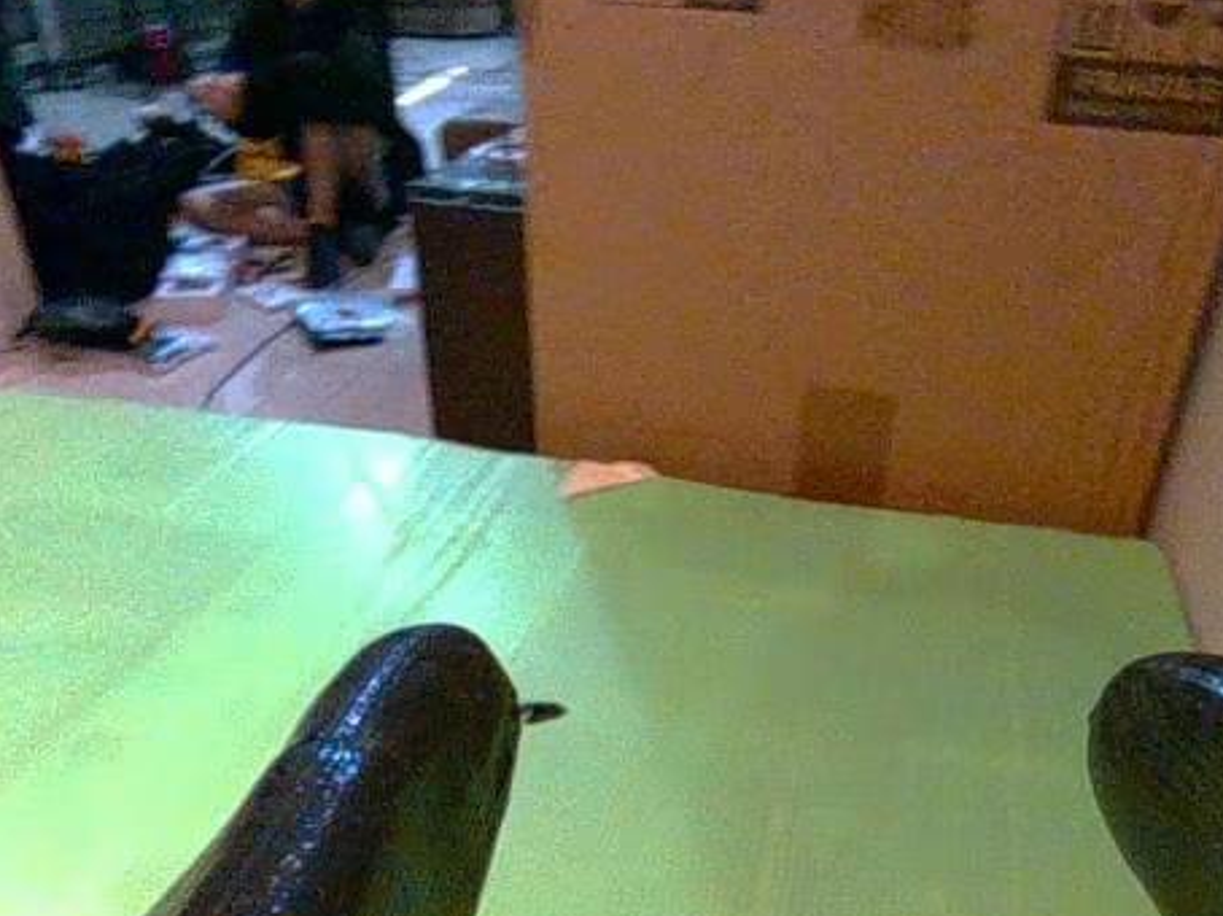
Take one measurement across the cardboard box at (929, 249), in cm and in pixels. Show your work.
True span ≈ 32.6 cm
Edge pixels: (532, 249), (1221, 249)
Apparent span = 1221 − 532 = 689 px
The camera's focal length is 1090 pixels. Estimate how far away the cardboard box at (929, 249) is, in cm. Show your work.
Distance = focal length × true span ÷ apparent span = 1090 × 32.6 ÷ 689 = 51.6 cm
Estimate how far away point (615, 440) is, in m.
0.593
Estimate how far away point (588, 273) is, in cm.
54.9
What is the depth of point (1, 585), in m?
0.443
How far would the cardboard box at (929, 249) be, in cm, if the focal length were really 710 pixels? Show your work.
Distance = focal length × true span ÷ apparent span = 710 × 32.6 ÷ 689 = 33.6 cm
